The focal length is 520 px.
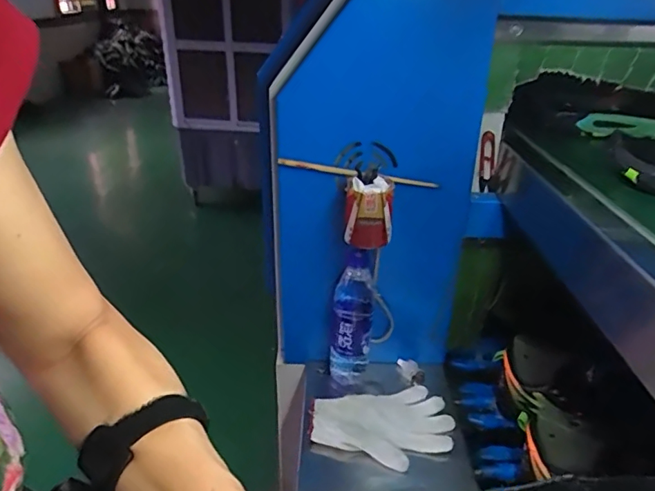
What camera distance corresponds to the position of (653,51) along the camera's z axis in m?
0.68

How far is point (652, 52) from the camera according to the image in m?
0.69

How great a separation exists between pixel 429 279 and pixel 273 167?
0.33 meters

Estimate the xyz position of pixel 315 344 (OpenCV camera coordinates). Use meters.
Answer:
(-0.019, 0.166, 0.858)

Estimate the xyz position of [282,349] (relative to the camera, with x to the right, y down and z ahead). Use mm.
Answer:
(-77, 181, 893)

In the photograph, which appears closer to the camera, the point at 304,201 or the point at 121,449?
the point at 121,449

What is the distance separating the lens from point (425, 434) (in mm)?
718

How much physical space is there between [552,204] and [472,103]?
21.4 centimetres

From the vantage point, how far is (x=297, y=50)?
751 mm

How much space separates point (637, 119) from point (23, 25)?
0.80m

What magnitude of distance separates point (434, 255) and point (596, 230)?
0.40 meters

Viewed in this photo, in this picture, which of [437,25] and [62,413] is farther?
[437,25]

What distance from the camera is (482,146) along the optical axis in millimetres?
750

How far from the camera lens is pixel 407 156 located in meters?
0.82

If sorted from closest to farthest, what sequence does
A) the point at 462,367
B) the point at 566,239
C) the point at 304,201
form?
1. the point at 566,239
2. the point at 304,201
3. the point at 462,367

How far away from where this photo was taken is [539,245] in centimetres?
61.9

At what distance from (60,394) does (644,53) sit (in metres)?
0.78

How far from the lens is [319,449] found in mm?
710

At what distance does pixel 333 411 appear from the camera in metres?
0.74

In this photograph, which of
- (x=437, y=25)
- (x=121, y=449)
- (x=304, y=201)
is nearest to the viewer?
(x=121, y=449)

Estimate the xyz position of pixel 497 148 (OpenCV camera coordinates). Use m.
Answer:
(0.249, -0.141, 0.748)

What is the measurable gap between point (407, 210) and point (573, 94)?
0.35 metres

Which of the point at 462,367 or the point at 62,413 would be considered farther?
the point at 462,367
